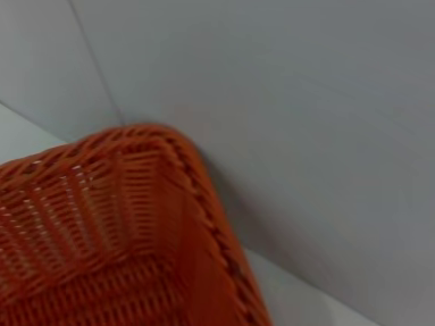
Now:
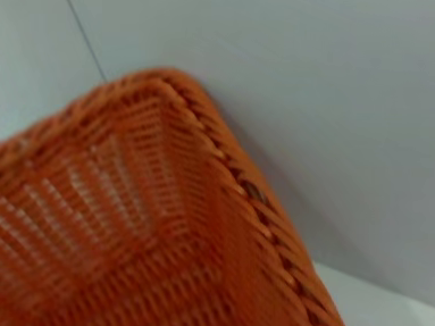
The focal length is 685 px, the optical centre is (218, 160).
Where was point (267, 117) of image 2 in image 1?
[254, 183]
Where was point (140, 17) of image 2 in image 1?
[149, 83]
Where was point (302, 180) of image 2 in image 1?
[280, 232]
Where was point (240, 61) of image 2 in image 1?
[235, 141]
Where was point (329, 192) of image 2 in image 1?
[302, 247]
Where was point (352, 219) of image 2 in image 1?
[319, 271]
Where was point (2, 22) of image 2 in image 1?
[18, 42]
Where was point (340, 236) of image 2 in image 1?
[307, 278]
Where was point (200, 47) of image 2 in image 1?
[201, 119]
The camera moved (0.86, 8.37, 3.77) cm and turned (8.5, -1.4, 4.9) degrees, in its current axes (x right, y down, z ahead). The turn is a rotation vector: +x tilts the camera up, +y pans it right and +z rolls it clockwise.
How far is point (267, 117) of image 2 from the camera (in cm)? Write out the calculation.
Match in image 1: (254, 183)
Lens distortion: small
Corrected for the turn = (254, 183) rotated by (-8.5, 1.4, -4.9) degrees = (278, 282)
Parallax in y = 282 - 117 = 165 px
Pixels from centre = 282 - 160 = 122 px
Depth = (focal length * move down - pixels from centre * move ahead) / parallax = (685 * 8.37 - 122 * 3.77) / 165 = (5733.45 - 459.94) / 165 = 5273.51 / 165 = 32.0 cm
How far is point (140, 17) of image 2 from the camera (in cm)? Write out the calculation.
Match in image 1: (149, 83)
Lens distortion: small
Corrected for the turn = (149, 83) rotated by (-8.5, 1.4, -4.9) degrees = (164, 190)
Parallax in y = 190 - 17 = 173 px
Pixels from centre = 190 - 160 = 30 px
Depth = (focal length * move down - pixels from centre * move ahead) / parallax = (685 * 8.37 - 30 * 3.77) / 173 = (5733.45 - 113.1) / 173 = 5620.35 / 173 = 32.5 cm
